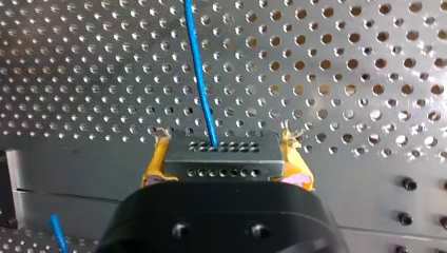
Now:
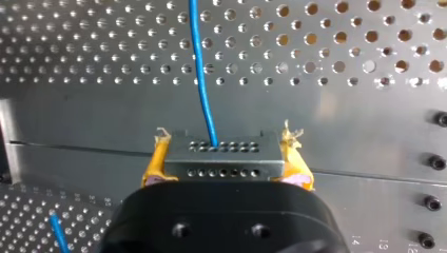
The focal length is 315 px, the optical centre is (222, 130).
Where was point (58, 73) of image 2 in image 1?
[69, 129]
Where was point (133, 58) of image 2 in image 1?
[140, 120]
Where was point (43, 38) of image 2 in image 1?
[56, 98]
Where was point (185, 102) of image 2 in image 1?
hidden
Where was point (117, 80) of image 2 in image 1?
[124, 138]
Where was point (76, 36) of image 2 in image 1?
[87, 98]
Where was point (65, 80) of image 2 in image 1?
[75, 136]
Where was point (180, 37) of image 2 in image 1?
[184, 104]
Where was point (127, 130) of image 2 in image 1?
[132, 182]
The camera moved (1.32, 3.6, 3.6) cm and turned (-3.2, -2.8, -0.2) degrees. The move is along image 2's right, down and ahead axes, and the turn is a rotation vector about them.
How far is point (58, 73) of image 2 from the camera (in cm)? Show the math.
Same point in image 1: (69, 129)
Lens distortion: small
Corrected for the turn = (69, 129) rotated by (3.2, 2.8, 0.2) degrees = (87, 111)
Shift in y = 111 - 73 = 38 px
Pixels from centre = 111 - 130 = -19 px
Depth = (focal length * move down - pixels from centre * move ahead) / shift = (315 * 3.6 - (-19) * 3.6) / 38 = (1134 - (-68.4)) / 38 = 1202.4 / 38 = 31.6 cm
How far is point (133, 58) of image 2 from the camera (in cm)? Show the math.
Same point in image 1: (140, 120)
Lens distortion: small
Corrected for the turn = (140, 120) rotated by (3.2, 2.8, 0.2) degrees = (156, 102)
Shift in y = 102 - 58 = 44 px
Pixels from centre = 102 - 130 = -28 px
Depth = (focal length * move down - pixels from centre * move ahead) / shift = (315 * 3.6 - (-28) * 3.6) / 44 = (1134 - (-100.8)) / 44 = 1234.8 / 44 = 28.1 cm
